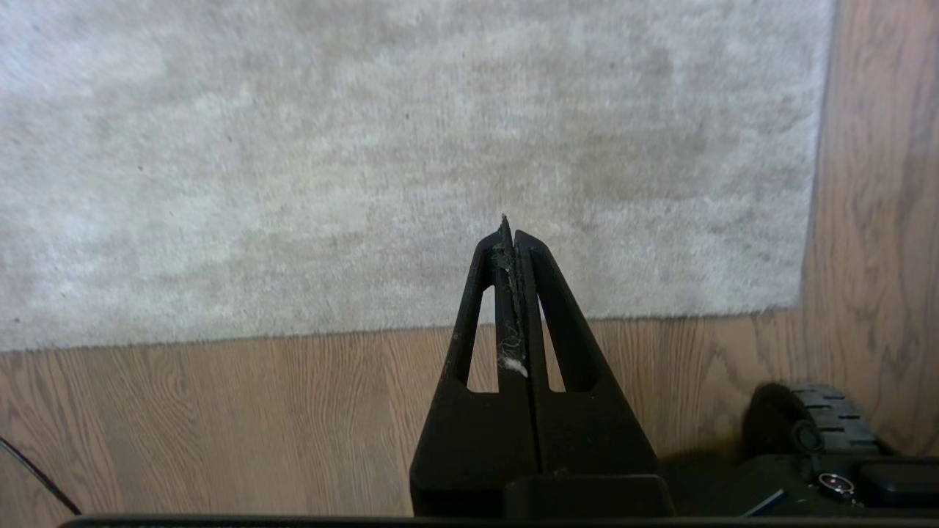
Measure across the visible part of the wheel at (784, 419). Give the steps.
True span ~ 12.2 cm
Edges: (743, 420), (862, 418)
Apparent span = sqrt((862 - 743)**2 + (420 - 418)**2) = 119 px
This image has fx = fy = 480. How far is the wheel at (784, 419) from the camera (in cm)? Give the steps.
Depth = focal length * true span / apparent span = 480 * 12.2 / 119 = 49.2 cm
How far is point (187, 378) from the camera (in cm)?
61.6
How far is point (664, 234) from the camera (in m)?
0.525
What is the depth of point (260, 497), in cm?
65.4
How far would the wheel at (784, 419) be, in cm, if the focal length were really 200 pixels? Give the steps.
Depth = focal length * true span / apparent span = 200 * 12.2 / 119 = 20.5 cm
